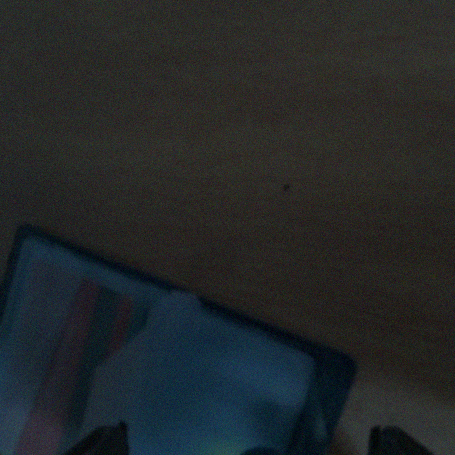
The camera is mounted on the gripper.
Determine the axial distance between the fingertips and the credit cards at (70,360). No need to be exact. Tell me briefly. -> Approx. 9 cm.
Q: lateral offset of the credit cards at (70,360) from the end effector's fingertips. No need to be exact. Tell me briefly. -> About 7 cm to the left.
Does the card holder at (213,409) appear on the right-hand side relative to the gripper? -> nope
